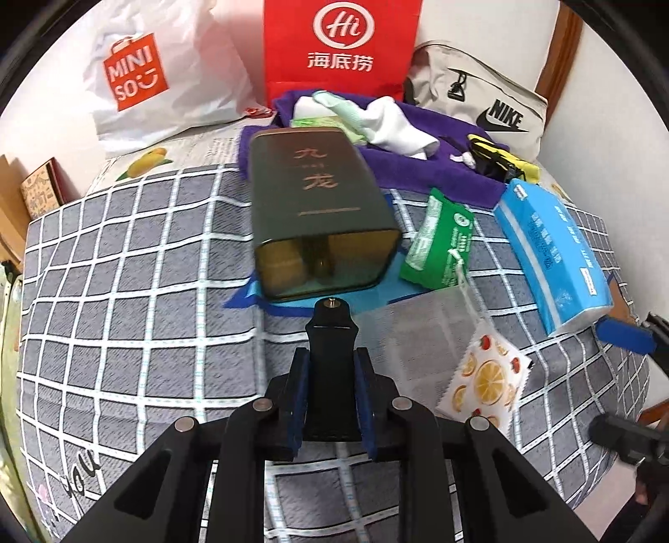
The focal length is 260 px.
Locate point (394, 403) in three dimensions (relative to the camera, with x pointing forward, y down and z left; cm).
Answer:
(7.8, 3.8, -2.1)

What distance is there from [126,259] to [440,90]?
499 millimetres

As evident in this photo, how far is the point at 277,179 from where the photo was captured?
0.134 m

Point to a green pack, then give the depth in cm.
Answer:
(443, 242), 20.3 cm

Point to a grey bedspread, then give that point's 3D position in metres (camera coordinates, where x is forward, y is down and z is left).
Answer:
[126, 267], at (0.161, -0.018, 0.167)

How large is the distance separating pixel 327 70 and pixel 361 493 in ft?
1.556

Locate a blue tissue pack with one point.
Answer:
[552, 251]

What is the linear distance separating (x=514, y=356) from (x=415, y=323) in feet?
0.258

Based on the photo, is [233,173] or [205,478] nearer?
[205,478]

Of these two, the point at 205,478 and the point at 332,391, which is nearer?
the point at 205,478

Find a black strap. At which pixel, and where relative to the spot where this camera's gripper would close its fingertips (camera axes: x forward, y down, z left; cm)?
(331,359), offset (-1.3, -0.2, -0.1)

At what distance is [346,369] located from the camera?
11.4 cm

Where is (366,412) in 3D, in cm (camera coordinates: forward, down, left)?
(7.9, 4.1, -1.2)

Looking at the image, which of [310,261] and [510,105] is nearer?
[310,261]

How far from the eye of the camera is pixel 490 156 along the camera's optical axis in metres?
0.230

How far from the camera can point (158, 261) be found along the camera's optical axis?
0.166 meters

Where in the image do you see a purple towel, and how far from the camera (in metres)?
[422,171], 0.216 metres

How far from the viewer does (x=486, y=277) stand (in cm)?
19.6

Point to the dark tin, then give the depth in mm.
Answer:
(322,213), 124 mm

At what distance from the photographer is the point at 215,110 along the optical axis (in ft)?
0.851

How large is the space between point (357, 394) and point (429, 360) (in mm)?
74

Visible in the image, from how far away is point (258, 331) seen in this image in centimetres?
14.7

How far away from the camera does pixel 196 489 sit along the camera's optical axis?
4.8 centimetres
